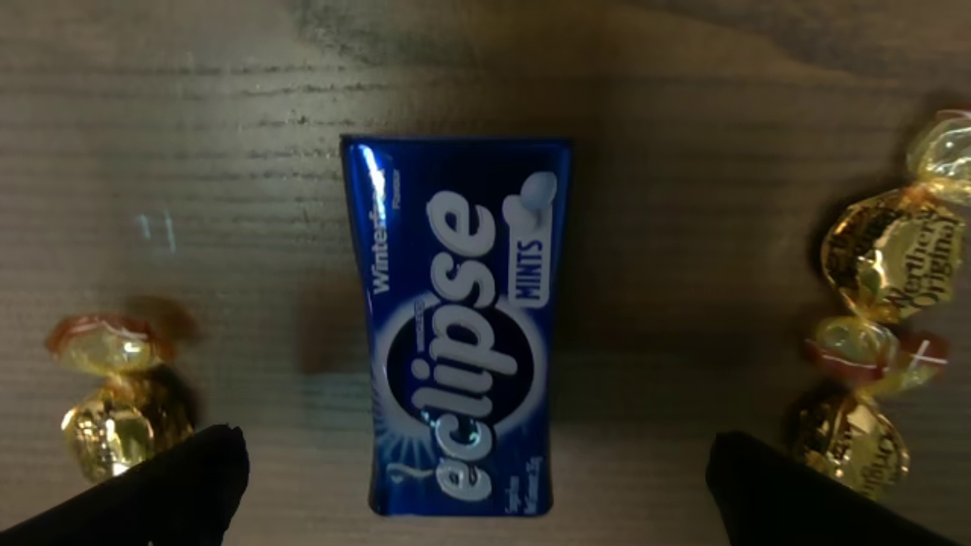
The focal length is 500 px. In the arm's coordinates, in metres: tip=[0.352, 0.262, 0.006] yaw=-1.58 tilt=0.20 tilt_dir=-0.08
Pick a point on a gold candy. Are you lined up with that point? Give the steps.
Gold candy: pixel (851, 448)
Going straight down, the gripper lands at: (484, 430)
Gap right in the image ~ 0.081 m
Gap up in the image ~ -0.007 m
Image right, in the arm's axes = (cos(yaw), sin(yaw)) = (cos(-1.58), sin(-1.58)) = (-0.009, -1.000)
Image up, in the arm's axes = (-sin(yaw), cos(yaw)) = (1.000, -0.009)
Move = gap right * image right + gap up * image up = 0.081 * (-0.009, -1.000) + (-0.007) * (1.000, -0.009) = (-0.008, -0.081) m
Target = tip + move = (0.352, 0.262) + (-0.008, -0.081) = (0.344, 0.181) m
Length of the move = sqrt((-0.008)**2 + (-0.081)**2) = 0.081 m
Lined up (within 0.02 m)? 0.081 >= 0.02, so no
